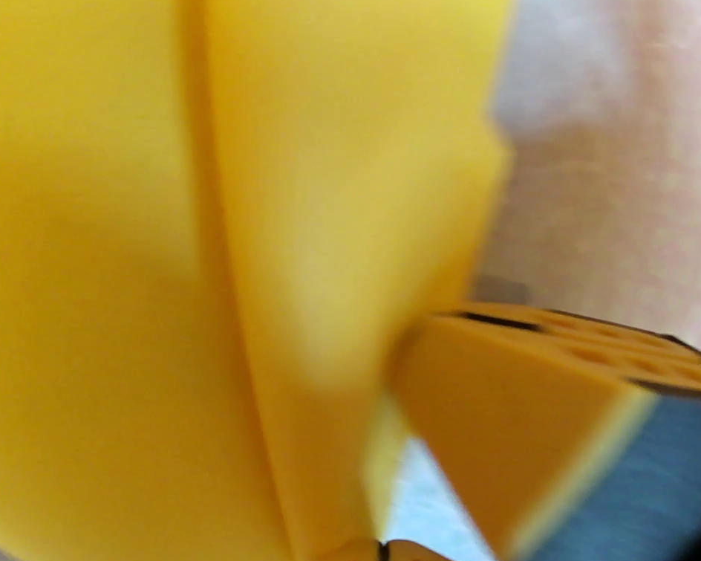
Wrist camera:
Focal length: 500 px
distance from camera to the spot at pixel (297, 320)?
about 0.070 m
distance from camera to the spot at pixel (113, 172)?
about 0.053 m
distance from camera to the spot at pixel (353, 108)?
about 0.064 m
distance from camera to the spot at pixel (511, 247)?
about 0.109 m
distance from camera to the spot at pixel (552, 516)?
about 0.061 m
